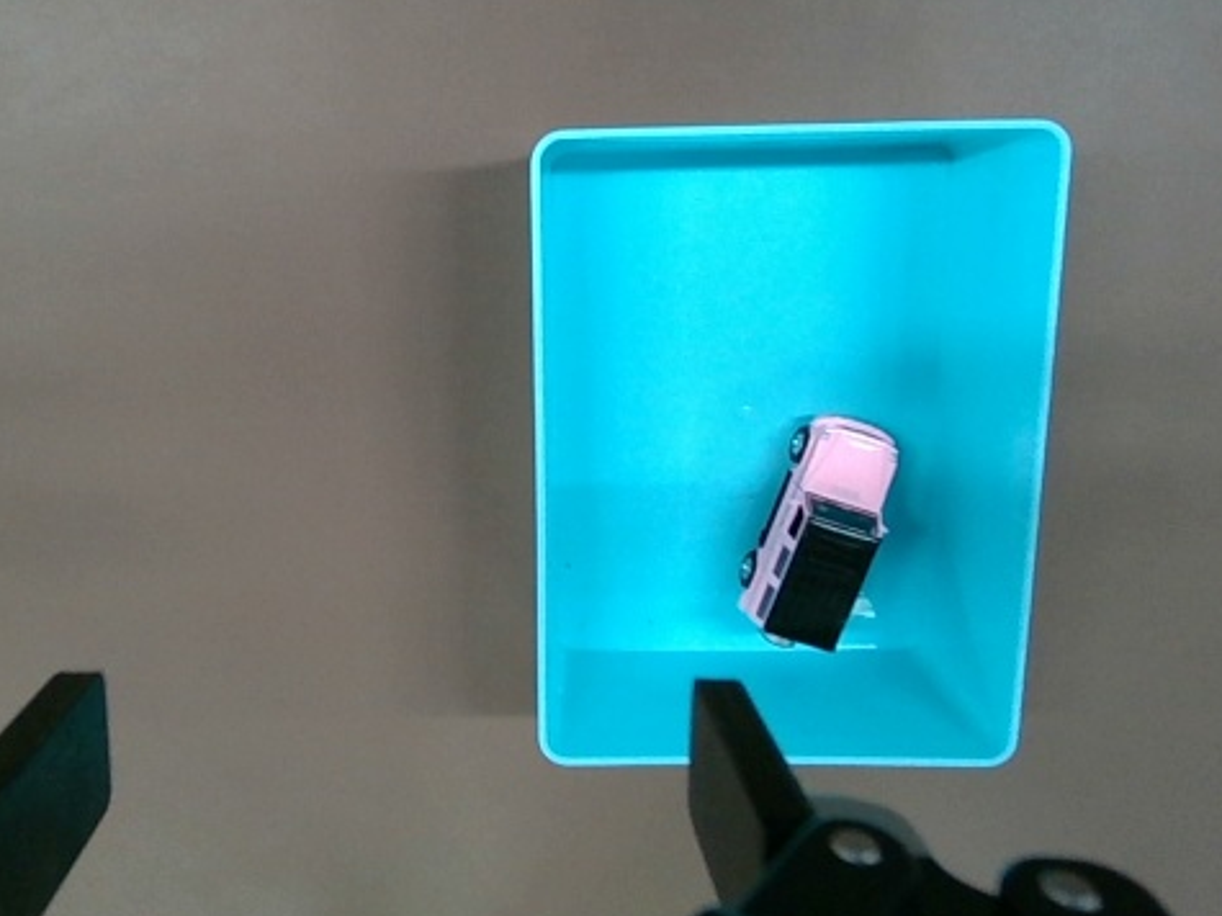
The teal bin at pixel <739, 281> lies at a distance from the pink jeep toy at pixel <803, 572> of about 16.4 centimeters.
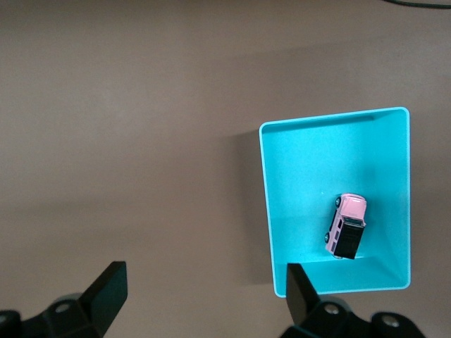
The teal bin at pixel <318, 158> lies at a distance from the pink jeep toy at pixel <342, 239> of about 16.7 centimeters.
